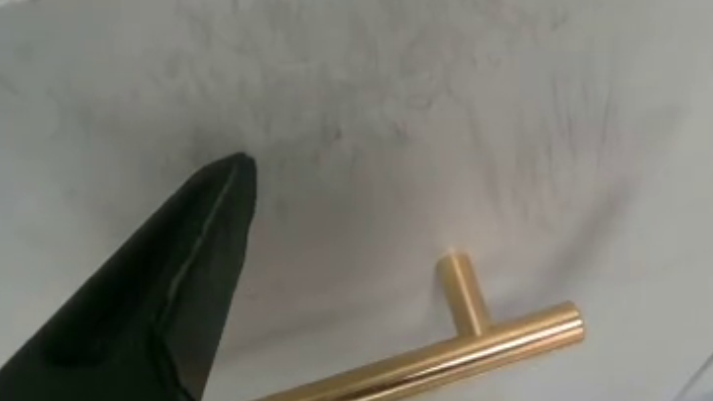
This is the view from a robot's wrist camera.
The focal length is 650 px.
> Compute the norm of the vector from pixel (629, 0) to pixel (546, 228). Use centimeters. Roughly is fine. Format: JSON
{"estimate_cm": 9}
> Looking at this photo, what's the depth of pixel (546, 228) in centimeters? Roughly is fine. Format: JSON
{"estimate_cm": 21}
> Can you tell if pixel (299, 162) is more than 22 cm away from the camera? Format: JSON
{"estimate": false}
> Depth reading at pixel (544, 34) in centimeters? Roughly is fine. Format: JSON
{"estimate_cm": 14}
> Pixel (299, 162) from pixel (425, 133), distance in centimeters? Roughly is fine. Format: JSON
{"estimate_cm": 3}
